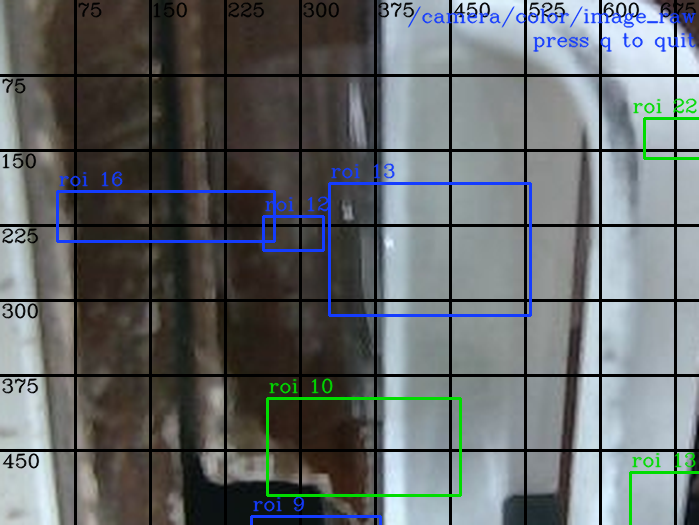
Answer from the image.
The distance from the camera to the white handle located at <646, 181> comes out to 112 mm.
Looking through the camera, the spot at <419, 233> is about 136 mm away.
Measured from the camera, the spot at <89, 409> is 133 mm away.
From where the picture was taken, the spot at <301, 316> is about 139 mm away.
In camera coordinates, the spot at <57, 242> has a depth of 126 mm.
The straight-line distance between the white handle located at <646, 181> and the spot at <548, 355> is 42 mm.
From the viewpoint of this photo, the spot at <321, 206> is 135 mm away.
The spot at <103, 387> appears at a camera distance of 133 mm.
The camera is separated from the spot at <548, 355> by 148 mm.
